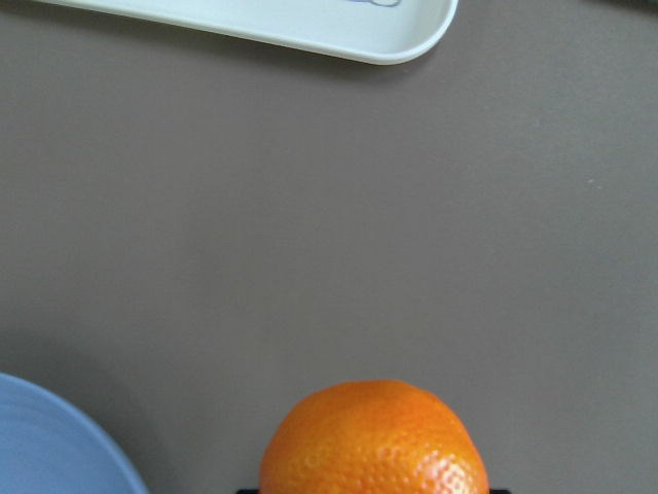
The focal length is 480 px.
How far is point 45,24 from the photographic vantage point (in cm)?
28.3

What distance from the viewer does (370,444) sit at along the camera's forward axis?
119 mm

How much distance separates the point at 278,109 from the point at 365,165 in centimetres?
5.7

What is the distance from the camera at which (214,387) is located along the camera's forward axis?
24.5 centimetres

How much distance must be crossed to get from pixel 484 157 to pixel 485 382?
11.0cm

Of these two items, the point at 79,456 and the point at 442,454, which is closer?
the point at 442,454

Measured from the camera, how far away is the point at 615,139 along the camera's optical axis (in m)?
0.232

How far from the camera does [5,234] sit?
0.890 ft

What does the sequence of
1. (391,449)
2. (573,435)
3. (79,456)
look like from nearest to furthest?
(391,449) < (573,435) < (79,456)

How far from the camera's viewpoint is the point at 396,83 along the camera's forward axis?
25.0 cm

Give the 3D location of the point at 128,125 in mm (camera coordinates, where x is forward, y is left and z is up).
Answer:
(268, 114, 68)

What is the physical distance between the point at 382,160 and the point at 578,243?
10.3 cm

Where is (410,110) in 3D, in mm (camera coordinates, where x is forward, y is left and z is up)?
(247, -42, 70)

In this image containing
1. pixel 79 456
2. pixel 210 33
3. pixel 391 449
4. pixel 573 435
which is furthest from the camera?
pixel 210 33

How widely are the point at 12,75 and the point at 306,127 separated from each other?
0.183 m

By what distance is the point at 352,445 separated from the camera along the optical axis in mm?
119

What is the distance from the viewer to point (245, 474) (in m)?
0.238

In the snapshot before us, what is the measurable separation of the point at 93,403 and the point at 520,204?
244 millimetres

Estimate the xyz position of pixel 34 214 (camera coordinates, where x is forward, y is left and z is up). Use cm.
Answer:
(27.0, 16.8, 1.8)

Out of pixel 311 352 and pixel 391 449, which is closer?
pixel 391 449

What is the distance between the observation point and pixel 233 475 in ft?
0.781

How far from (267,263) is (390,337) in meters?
0.073

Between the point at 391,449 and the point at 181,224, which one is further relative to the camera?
the point at 181,224
